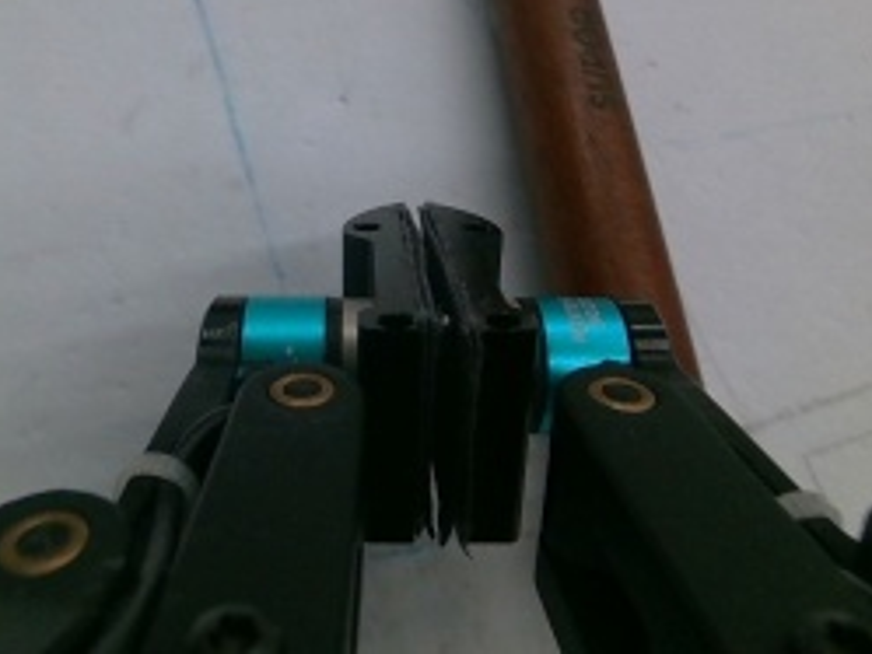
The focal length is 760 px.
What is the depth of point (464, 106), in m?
0.141
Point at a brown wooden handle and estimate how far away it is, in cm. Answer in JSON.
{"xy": [572, 120], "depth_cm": 12.6}
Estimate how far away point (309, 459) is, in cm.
6.2
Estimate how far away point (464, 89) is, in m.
0.143
